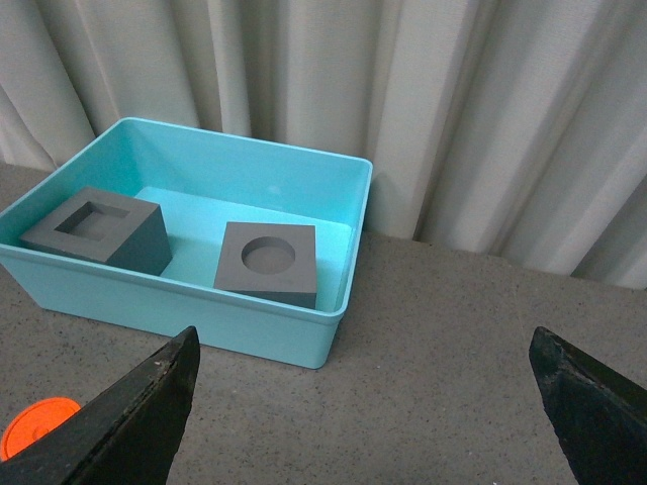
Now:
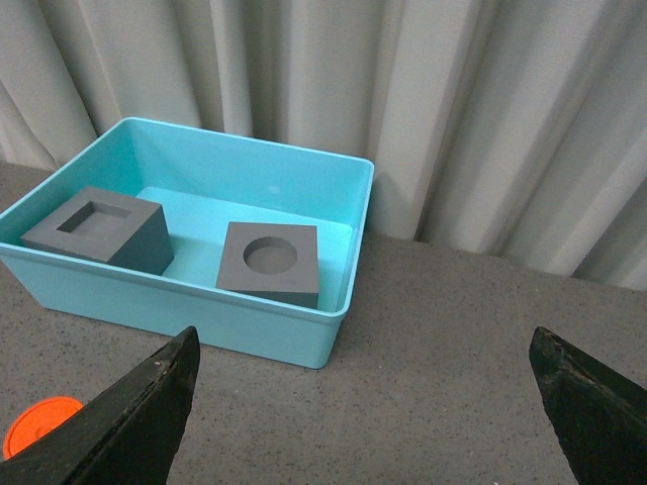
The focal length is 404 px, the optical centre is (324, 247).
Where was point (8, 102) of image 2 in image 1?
[6, 103]
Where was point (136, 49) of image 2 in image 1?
[134, 49]
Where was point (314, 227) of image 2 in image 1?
[313, 227]
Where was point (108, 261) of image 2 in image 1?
[106, 261]
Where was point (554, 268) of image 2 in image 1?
[553, 267]
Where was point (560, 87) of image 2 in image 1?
[558, 86]
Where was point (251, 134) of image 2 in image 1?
[249, 134]
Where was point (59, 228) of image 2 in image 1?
[57, 229]
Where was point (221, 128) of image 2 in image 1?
[220, 128]
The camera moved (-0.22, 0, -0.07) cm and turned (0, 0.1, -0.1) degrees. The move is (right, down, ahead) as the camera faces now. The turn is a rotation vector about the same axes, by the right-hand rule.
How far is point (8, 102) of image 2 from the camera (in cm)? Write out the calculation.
Match in image 1: (6, 103)
Lens distortion: small
Corrected for the turn = (6, 103) rotated by (0, -0.1, 0.1) degrees = (5, 102)
Disparity in x = 5 - 8 = -3 px, too small to triangulate
Depth ≈ 49.6 cm
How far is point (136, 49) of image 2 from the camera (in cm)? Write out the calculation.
Match in image 1: (134, 49)
Lens distortion: small
Corrected for the turn = (134, 49) rotated by (0, -0.1, 0.1) degrees = (133, 49)
Disparity in x = 133 - 136 = -3 px, too small to triangulate
Depth ≈ 43.5 cm
